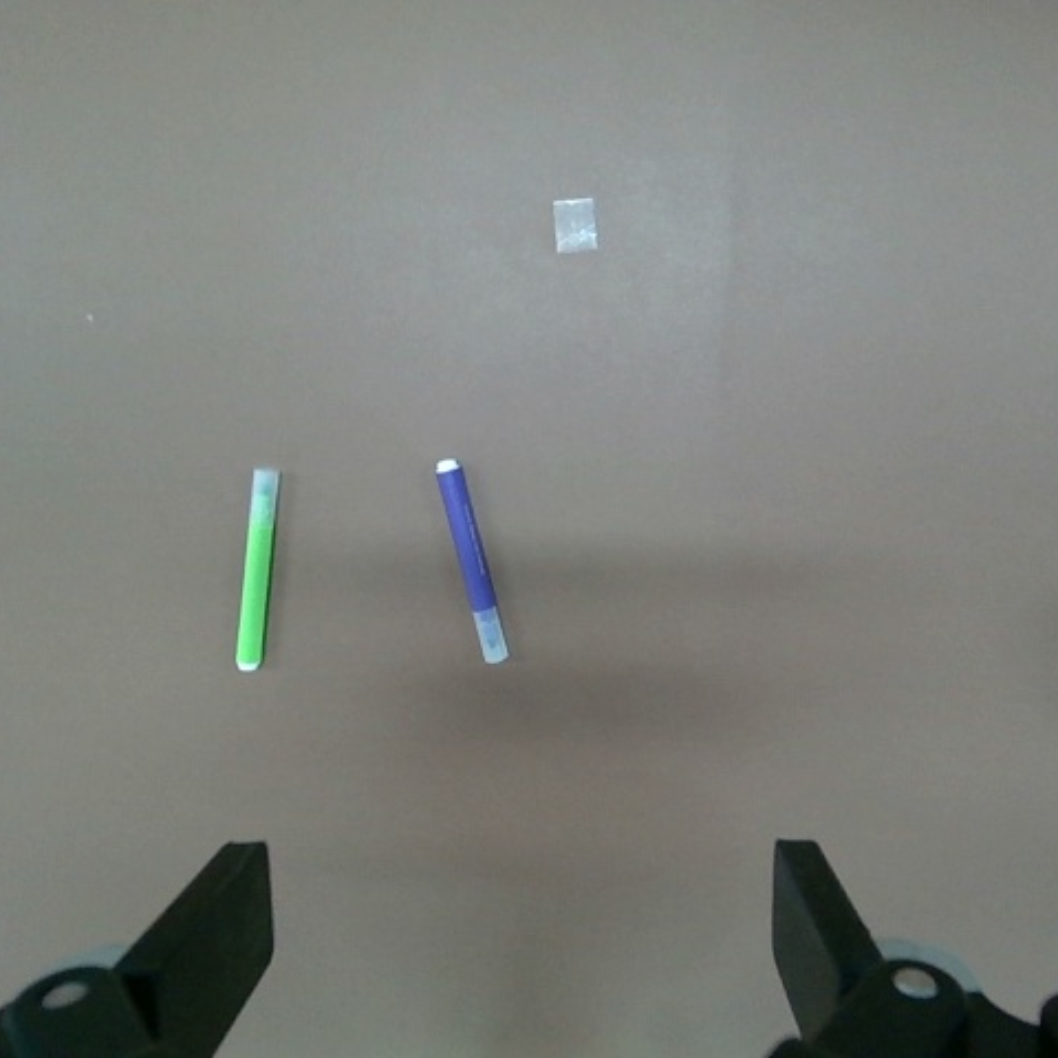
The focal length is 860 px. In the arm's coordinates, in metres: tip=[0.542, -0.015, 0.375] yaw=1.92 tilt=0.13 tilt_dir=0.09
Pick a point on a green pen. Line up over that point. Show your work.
Green pen: pixel (258, 567)
Going straight down, the gripper lands at: (581, 509)
Gap right in the image ≈ -0.206 m
Gap up in the image ≈ -0.035 m
Image right, in the arm's axes = (cos(yaw), sin(yaw)) = (cos(1.92), sin(1.92)) = (-0.342, 0.940)
Image up, in the arm's axes = (-sin(yaw), cos(yaw)) = (-0.940, -0.342)
Move = gap right × image right + gap up × image up = -0.206 × (-0.342, 0.940) + (-0.035) × (-0.940, -0.342) = (0.103, -0.182) m
New position = tip + move = (0.542, -0.015) + (0.103, -0.182) = (0.645, -0.197) m
Distance to move = √(0.103² + (-0.182)²) = 0.209 m
Lined up already (within 0.02 m)? 0.209 ≥ 0.02, so no
